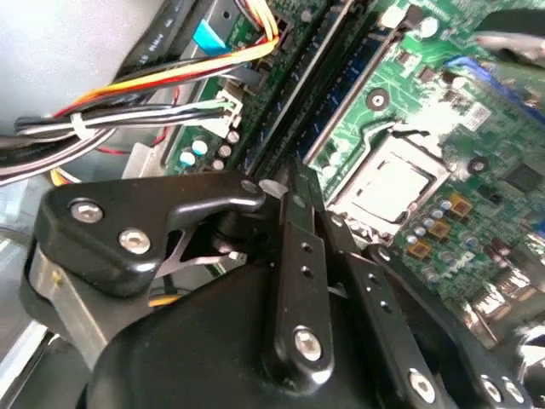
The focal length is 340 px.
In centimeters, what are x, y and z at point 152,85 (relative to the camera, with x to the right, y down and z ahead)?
(-4.2, -4.1, 11.8)

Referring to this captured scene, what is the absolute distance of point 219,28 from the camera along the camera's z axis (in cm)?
16.1

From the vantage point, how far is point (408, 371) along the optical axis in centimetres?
6.9

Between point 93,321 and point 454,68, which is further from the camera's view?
point 454,68

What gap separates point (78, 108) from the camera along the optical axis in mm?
120

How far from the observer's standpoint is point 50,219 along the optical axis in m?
0.069

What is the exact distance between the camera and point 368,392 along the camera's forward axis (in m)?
0.070

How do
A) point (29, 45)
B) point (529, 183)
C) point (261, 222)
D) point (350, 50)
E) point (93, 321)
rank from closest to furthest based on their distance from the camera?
point (93, 321)
point (261, 222)
point (350, 50)
point (29, 45)
point (529, 183)

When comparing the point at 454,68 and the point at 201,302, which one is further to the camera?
the point at 454,68

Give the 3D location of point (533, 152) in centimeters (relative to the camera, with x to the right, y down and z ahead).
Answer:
(14.9, -2.8, 18.9)

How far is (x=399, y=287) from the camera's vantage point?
10.9 cm

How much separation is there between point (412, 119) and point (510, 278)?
0.146 m

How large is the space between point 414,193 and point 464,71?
0.225ft

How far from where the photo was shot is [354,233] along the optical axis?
21.2cm

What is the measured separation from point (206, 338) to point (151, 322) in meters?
0.011

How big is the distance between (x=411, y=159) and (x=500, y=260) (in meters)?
0.103

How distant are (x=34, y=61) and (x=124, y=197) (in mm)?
144

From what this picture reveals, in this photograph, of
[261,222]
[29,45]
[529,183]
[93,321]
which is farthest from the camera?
[529,183]

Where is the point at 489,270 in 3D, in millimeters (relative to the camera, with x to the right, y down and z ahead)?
(153, 48, 235)

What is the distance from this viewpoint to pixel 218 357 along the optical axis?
6.3 cm

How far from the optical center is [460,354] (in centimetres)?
8.8

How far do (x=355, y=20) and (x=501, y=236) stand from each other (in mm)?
170

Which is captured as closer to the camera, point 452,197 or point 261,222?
point 261,222
